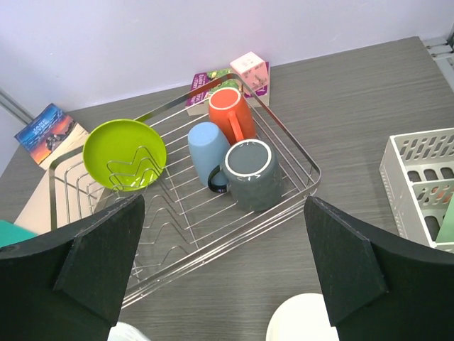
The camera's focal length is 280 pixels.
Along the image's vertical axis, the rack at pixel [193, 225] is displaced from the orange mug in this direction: down.
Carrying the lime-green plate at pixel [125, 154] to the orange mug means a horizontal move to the right in the frame.
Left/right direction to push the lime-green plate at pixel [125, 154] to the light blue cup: right.
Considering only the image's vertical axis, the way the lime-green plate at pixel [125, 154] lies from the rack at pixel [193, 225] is up.
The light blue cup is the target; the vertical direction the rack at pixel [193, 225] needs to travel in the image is up.
